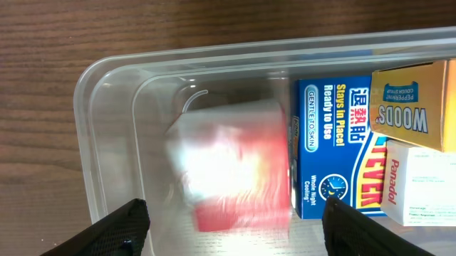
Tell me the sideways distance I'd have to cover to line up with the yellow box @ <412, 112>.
9.5 centimetres to the right
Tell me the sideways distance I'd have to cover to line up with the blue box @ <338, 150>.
7.6 centimetres to the right
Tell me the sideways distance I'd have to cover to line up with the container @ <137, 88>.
7.5 centimetres to the left
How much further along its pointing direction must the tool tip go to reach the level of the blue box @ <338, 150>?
6.7 centimetres
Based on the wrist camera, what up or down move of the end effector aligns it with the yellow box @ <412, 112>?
2.8 centimetres up
